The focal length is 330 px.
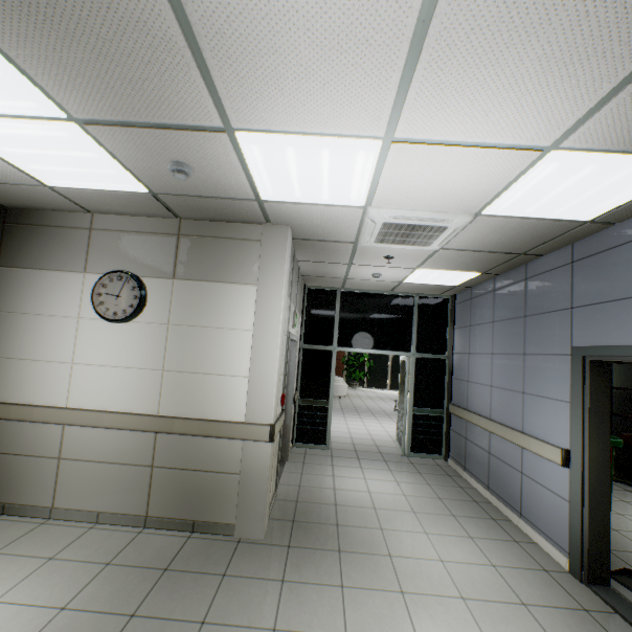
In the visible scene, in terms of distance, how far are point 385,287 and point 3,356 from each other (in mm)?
5692

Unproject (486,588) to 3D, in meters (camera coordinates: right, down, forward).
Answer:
(1.48, 2.38, 2.87)

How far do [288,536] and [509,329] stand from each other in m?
3.85

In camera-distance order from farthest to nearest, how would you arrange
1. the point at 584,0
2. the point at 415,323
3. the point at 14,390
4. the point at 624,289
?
the point at 415,323 → the point at 14,390 → the point at 624,289 → the point at 584,0

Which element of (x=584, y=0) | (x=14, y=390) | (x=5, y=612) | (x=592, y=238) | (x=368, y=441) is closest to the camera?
(x=584, y=0)

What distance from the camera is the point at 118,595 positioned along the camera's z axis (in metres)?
2.48

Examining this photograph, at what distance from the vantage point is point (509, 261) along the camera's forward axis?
439cm

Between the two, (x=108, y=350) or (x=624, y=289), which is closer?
(x=624, y=289)

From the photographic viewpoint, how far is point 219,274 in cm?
369

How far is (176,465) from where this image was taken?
3483 millimetres

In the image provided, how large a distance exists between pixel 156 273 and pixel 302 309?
3438 mm

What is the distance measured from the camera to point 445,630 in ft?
7.84

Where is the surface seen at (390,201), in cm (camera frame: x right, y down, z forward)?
(65, -100, 294)

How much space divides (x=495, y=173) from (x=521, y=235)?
141cm

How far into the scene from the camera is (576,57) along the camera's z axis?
4.81ft

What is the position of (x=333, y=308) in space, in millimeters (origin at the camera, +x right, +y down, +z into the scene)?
(360, -160, 6957)

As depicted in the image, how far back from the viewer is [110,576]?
268cm

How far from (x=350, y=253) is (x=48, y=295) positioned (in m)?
3.57

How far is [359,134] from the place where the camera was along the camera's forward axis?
6.83ft

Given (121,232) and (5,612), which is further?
(121,232)

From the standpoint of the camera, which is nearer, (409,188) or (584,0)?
(584,0)

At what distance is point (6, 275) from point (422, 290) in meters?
6.24

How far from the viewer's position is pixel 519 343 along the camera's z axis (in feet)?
14.4
